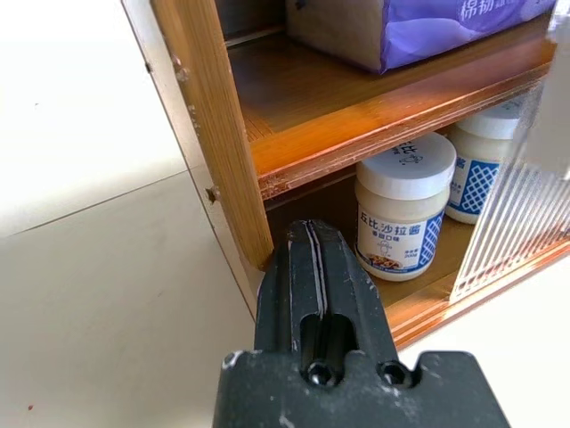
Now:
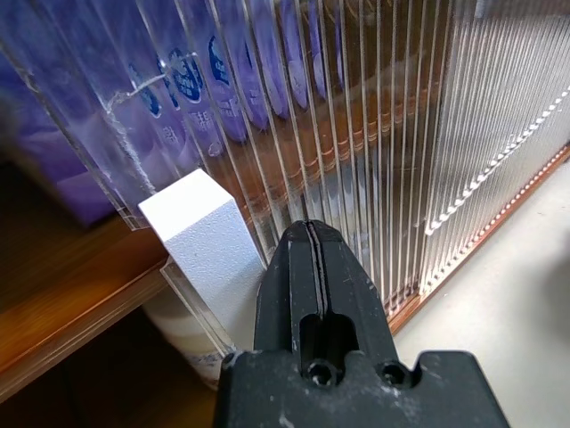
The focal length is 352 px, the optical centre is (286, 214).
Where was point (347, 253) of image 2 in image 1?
on the gripper
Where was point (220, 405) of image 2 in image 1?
on the gripper
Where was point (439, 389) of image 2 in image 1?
on the gripper
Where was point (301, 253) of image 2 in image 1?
on the gripper
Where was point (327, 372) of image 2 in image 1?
on the gripper
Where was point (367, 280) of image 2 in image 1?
on the gripper
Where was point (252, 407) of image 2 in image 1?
on the gripper
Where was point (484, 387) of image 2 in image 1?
on the gripper
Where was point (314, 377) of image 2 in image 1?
on the gripper
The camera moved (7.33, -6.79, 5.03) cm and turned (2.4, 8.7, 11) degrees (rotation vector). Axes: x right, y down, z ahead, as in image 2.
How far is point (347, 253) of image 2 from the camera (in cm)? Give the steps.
In image 1: it moves with the camera, so can't triangulate
Depth: about 8.9 cm
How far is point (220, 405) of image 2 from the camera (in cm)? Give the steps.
In image 1: it moves with the camera, so can't triangulate
Depth: about 5.4 cm
